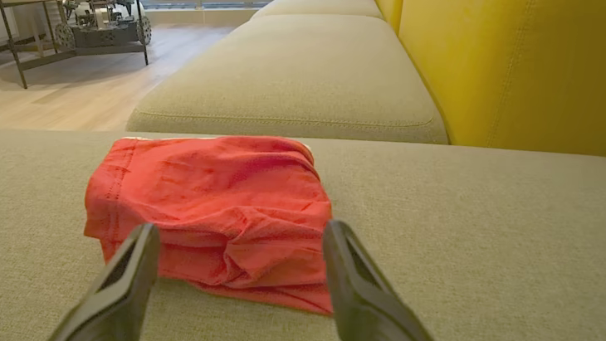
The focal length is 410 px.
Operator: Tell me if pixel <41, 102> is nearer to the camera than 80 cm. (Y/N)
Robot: N
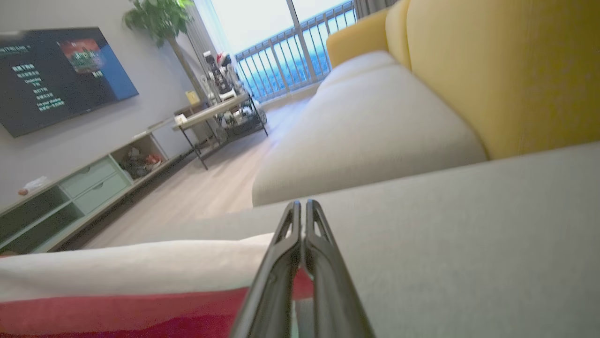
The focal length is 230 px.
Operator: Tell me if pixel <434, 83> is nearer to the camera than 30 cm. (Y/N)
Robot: N
